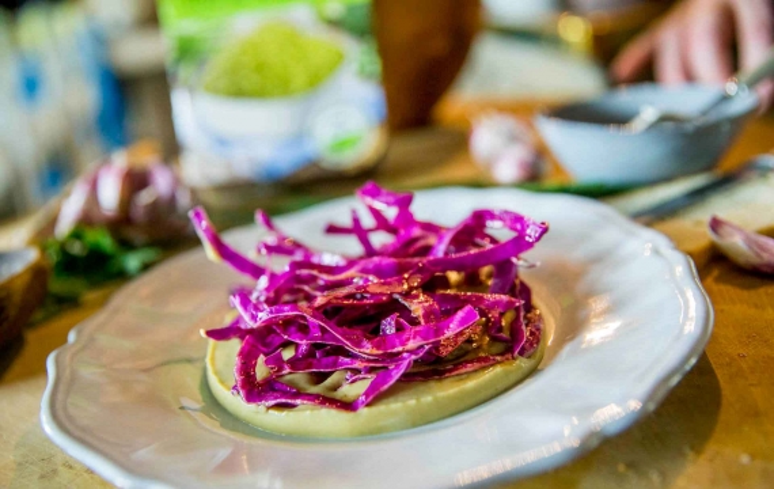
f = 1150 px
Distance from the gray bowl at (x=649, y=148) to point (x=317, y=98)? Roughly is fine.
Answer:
Estimated: 0.24m.
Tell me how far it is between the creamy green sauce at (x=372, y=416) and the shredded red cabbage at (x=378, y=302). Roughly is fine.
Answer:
About 0.06m apart.
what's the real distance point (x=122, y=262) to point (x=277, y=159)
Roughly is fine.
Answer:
I get 0.15m.
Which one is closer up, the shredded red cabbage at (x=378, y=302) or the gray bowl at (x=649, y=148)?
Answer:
the shredded red cabbage
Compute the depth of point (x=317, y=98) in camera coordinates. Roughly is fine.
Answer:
0.76m from the camera.
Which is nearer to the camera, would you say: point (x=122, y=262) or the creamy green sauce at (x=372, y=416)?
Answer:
The creamy green sauce at (x=372, y=416) is nearer the lens.
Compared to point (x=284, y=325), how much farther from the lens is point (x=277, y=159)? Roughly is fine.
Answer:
About 0.26m.
